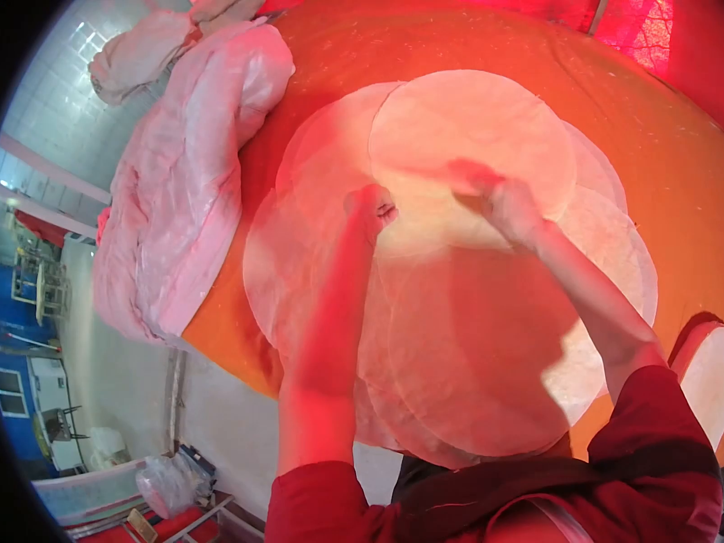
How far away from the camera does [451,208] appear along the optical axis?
410 millimetres

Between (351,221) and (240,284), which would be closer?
(351,221)

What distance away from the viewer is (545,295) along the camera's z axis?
352mm

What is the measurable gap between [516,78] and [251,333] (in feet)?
2.378

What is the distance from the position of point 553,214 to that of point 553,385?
276 millimetres

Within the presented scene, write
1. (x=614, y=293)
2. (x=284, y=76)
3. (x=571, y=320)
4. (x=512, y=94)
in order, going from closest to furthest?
(x=614, y=293) < (x=571, y=320) < (x=512, y=94) < (x=284, y=76)

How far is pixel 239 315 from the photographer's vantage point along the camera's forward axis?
1.520 ft

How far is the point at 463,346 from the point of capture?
0.373 m

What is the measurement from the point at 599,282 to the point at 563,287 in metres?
0.046

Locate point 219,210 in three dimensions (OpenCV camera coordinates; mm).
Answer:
(-269, -111, 463)

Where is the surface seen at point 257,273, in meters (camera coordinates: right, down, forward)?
(-0.187, 0.004, 0.473)

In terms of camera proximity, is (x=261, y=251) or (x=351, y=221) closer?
(x=351, y=221)

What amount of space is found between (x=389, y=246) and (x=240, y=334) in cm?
30.2

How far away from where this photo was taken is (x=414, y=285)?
16.07 inches

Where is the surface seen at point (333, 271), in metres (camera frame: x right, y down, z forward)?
(-0.030, 0.000, 0.298)

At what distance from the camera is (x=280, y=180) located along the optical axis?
497 millimetres

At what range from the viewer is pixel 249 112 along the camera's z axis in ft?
1.591

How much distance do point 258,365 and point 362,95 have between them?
55.1cm

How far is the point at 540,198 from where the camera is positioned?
378mm

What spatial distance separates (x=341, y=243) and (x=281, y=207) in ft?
0.763

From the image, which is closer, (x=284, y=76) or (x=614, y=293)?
(x=614, y=293)

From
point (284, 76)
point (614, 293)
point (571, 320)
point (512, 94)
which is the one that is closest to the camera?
point (614, 293)

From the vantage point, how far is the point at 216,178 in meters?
0.444
